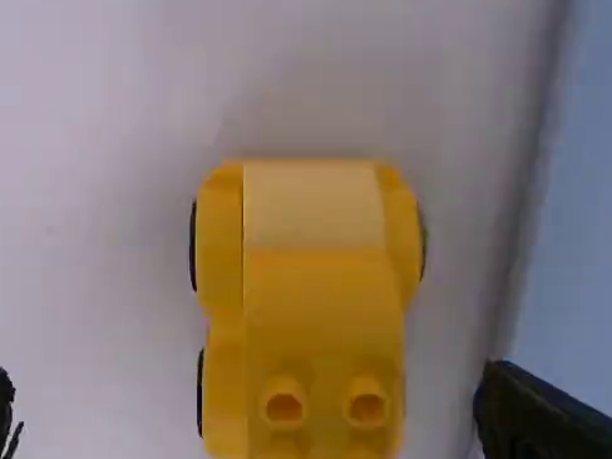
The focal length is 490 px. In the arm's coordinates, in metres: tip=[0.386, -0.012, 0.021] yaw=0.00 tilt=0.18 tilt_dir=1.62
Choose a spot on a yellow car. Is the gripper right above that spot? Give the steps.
Yellow car: pixel (317, 295)
Where the gripper would land: (247, 391)
Offset right in the picture: about 0.014 m
Offset up in the picture: about 0.018 m
Picture right, in the arm's axes = (cos(yaw), sin(yaw)) = (cos(0.00), sin(0.00)) = (1.000, 0.000)
Picture up, in the arm's axes = (-sin(yaw), cos(yaw)) = (0.000, 1.000)
Move = offset right * picture right + offset up * picture up = 0.014 * (1.000, 0.000) + 0.018 * (0.000, 1.000) = (0.014, 0.018) m
New position = tip + move = (0.386, -0.012) + (0.014, 0.018) = (0.400, 0.006) m
Distance to move = sqrt(0.014^2 + 0.018^2) = 0.023 m
Lined up (within 0.02 m)? 0.023 >= 0.02, so no
